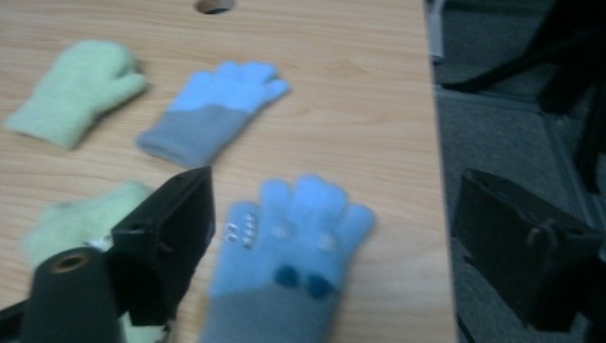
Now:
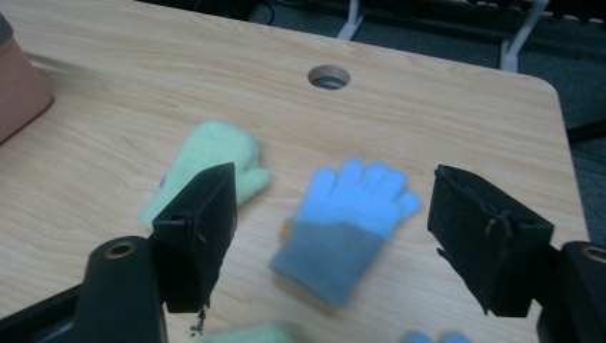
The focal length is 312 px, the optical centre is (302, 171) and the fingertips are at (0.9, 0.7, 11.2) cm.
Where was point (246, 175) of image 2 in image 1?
[118, 80]
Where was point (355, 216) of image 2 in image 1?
[224, 99]
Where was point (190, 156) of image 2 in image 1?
[63, 71]
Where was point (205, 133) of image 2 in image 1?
[77, 50]
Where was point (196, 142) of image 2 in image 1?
[68, 59]
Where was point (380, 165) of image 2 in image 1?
[254, 63]
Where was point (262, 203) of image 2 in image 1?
[137, 105]
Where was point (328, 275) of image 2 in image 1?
[189, 141]
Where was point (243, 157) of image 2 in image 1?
[116, 65]
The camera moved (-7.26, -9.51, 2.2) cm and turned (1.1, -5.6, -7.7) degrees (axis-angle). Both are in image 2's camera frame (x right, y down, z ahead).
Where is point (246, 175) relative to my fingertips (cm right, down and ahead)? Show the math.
In image 1: (118, 80)
Lens distortion: small
Without the rotation = (118, 80) rotated by (-1.1, 5.6, 7.7) degrees = (170, 70)
Shift in y = 70 − 175 = -105 px
Pixels from centre = 70 − 171 = -101 px
Depth = (focal length × move down − pixels from centre × move ahead) / shift = (312 × (-9.51) − (-101) × 2.2) / (-105) = (-2967.12 − (-222.2)) / (-105) = -2744.92 / (-105) = 26.1 cm
Right of the camera = (x − centre x) × depth / focal length = (246 − 302) × 26.1 / 312 = -4.7 cm
Down from the camera = (y − centre y) × depth / focal length = (175 − 171) × 26.1 / 312 = 0.3 cm
Offset = (right, down, depth) − fingertips = (-4.7, 0.3, 26.1) − (0.9, 0.7, 11.2) = (-5.6, -0.4, 14.9) cm
Between the fingers? no
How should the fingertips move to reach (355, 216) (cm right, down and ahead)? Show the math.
In image 1: (224, 99)
Lens distortion: small
Without the rotation = (224, 99) rotated by (-1.1, 5.6, 7.7) degrees = (266, 99)
Shift in y = 99 − 216 = -117 px
Pixels from centre = 99 − 171 = -72 px
Depth = (focal length × move down − pixels from centre × move ahead) / shift = (312 × (-9.51) − (-72) × 2.2) / (-117) = (-2967.12 − (-158.4)) / (-117) = -2808.72 / (-117) = 24.0 cm
Right of the camera = (x − centre x) × depth / focal length = (355 − 302) × 24.0 / 312 = 4.1 cm
Down from the camera = (y − centre y) × depth / focal length = (216 − 171) × 24.0 / 312 = 3.5 cm
Offset = (right, down, depth) − fingertips = (4.1, 3.5, 24.0) − (0.9, 0.7, 11.2) = (3.2, 2.8, 12.8) cm
Between the fingers? no
